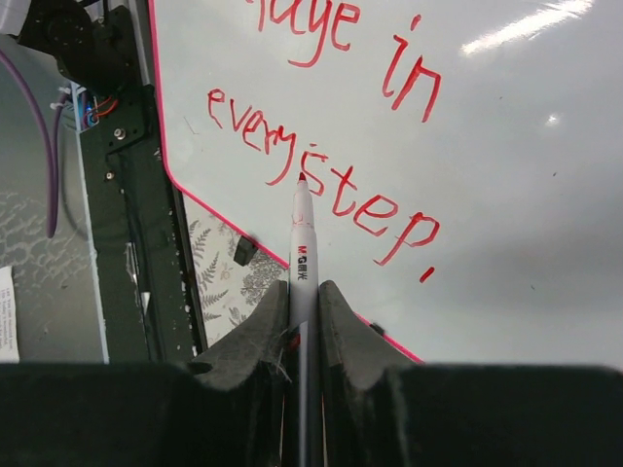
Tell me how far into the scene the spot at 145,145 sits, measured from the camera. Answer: 52.0cm
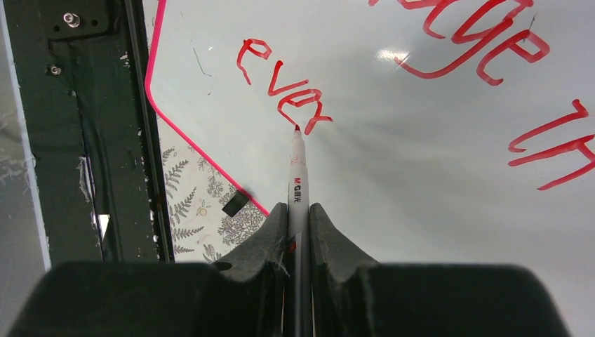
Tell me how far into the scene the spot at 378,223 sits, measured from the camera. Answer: 22.8cm
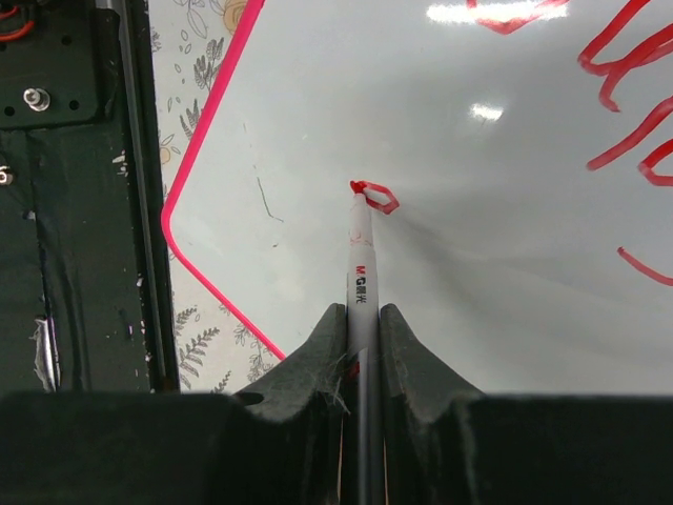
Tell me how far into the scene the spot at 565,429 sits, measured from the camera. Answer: 3.1cm
